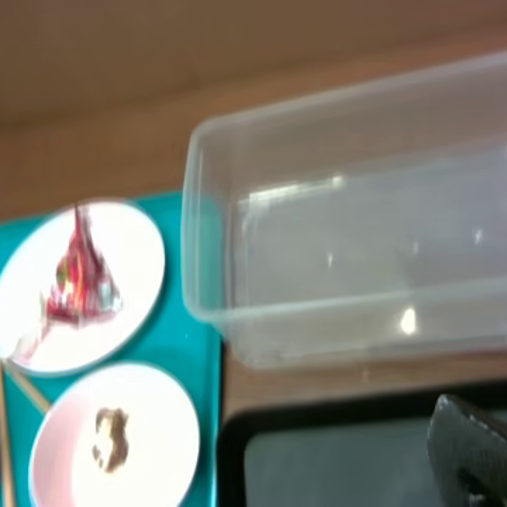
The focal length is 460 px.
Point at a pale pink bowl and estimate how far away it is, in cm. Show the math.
Pixel: (135, 387)
Edges: (38, 435), (199, 435)
Span in the image = 199 - 38 = 161 px
True span ≈ 12.0 cm
Distance from the camera = focal length * true span / span in the image = 460 * 12.0 / 161 = 34.3 cm
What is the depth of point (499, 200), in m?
0.39
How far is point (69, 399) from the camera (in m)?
0.35
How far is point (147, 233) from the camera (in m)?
0.47
